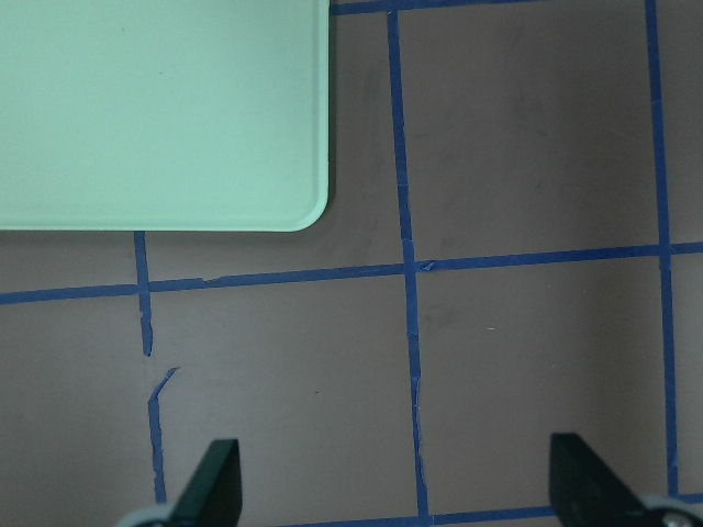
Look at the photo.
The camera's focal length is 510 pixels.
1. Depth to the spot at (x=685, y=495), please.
about 19.5 inches
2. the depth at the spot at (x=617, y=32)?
about 18.4 inches
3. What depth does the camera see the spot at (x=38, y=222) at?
about 18.1 inches
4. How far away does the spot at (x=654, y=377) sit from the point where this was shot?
about 19.2 inches
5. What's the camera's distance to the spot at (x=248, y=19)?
about 18.0 inches
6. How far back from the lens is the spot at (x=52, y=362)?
about 18.6 inches
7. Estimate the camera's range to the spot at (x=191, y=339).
about 18.7 inches
